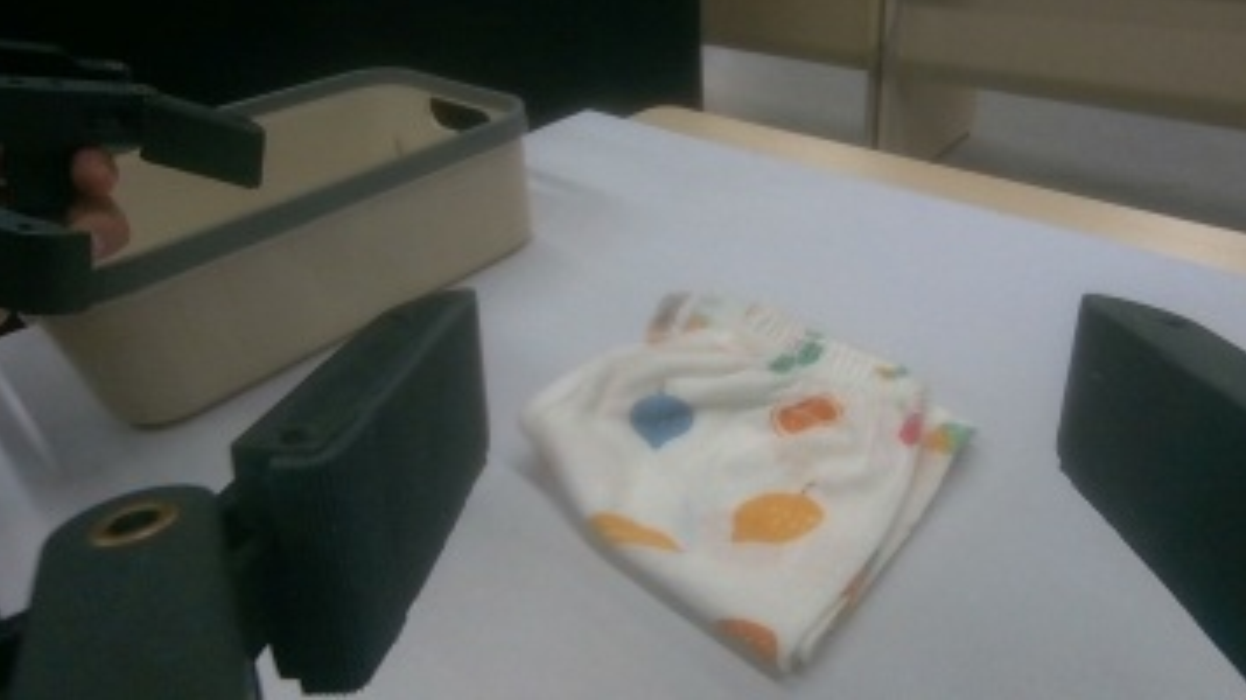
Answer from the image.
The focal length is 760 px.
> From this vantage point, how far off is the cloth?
Depth: 0.316 m.
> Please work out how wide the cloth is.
The cloth: about 0.145 m.
